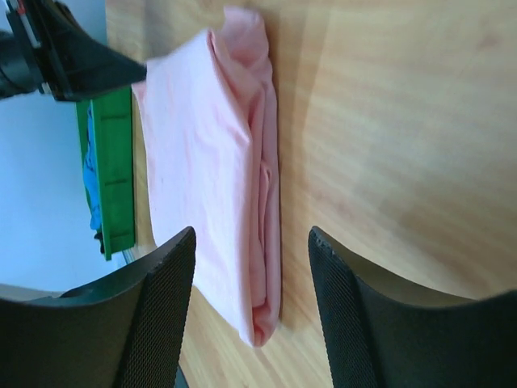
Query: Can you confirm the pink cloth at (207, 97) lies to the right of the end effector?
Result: no
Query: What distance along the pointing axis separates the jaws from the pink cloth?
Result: Looks like 0.108 m.
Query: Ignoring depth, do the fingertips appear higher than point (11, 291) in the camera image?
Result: Yes.
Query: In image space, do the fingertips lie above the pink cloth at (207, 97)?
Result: No.
